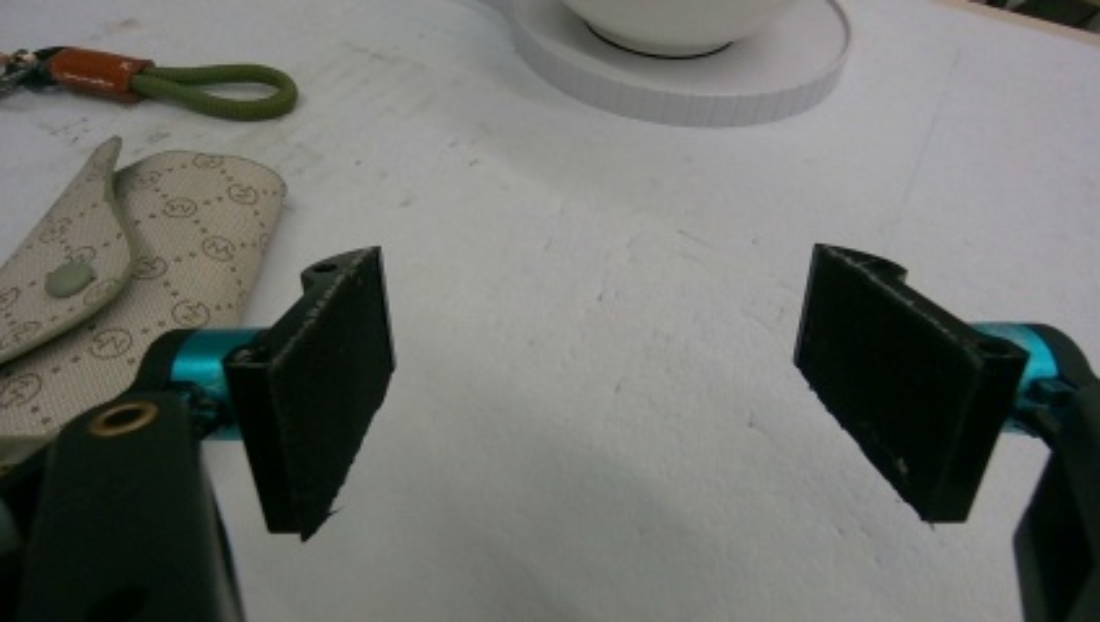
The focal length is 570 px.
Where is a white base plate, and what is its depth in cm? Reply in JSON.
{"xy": [751, 84], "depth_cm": 24.0}
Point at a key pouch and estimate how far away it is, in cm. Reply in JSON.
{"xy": [131, 268], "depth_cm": 13.8}
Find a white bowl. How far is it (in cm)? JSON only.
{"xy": [678, 29], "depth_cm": 22.2}
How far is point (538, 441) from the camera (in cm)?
14.8
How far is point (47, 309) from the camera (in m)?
0.130
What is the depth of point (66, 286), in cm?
13.2
